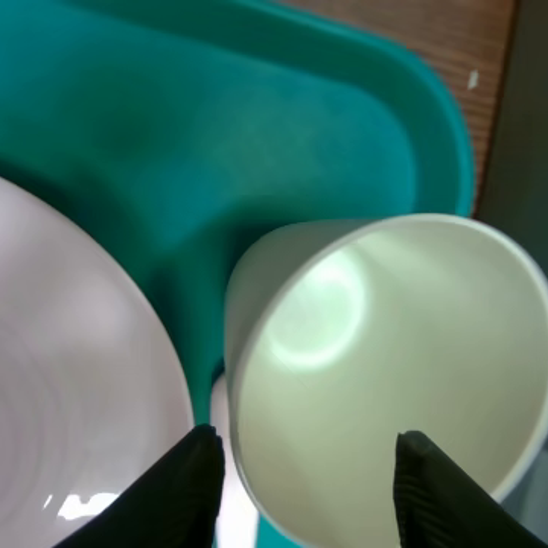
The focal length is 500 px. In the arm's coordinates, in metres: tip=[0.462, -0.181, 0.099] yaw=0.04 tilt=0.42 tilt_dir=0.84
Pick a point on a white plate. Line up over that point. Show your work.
White plate: at (6, 402)
Where the gripper would land: (233, 333)
Error right in the picture ≈ -0.075 m
Error up in the picture ≈ -0.018 m
Picture right, in the arm's axes = (cos(yaw), sin(yaw)) = (cos(0.04), sin(0.04)) = (0.999, 0.040)
Picture up, in the arm's axes = (-sin(yaw), cos(yaw)) = (-0.040, 0.999)
Move = error right × picture right + error up × picture up = -0.075 × (0.999, 0.040) + (-0.018) × (-0.040, 0.999) = (-0.074, -0.021) m
Target = tip + move = (0.462, -0.181) + (-0.074, -0.021) = (0.388, -0.202) m
Length of the move = √((-0.074)² + (-0.021)²) = 0.077 m
Already lined up (within 0.02 m)? 0.077 ≥ 0.02, so no
